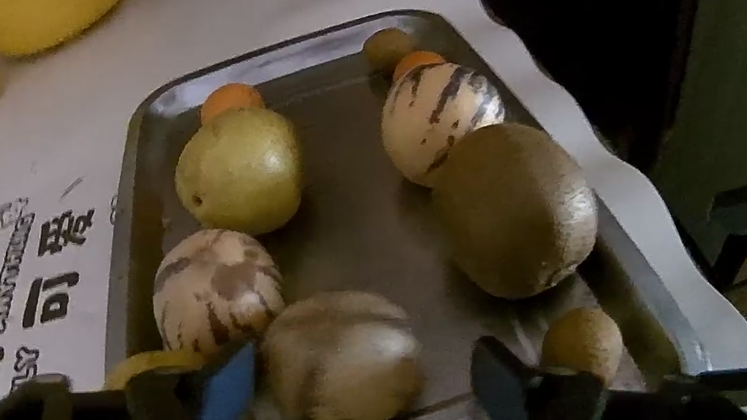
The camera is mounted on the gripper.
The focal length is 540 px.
Operator: If I push the yellow bowl seen at (32,11) from its left side, will it move away from the centre or toward the centre of the photo?
A. toward the centre
B. away from the centre
Robot: A
Operator: If the image is split into two equal columns numbered 0 and 1 from the right, which holds the yellow bowl seen at (32,11), column 0 or column 1?
A. column 1
B. column 0
Robot: A
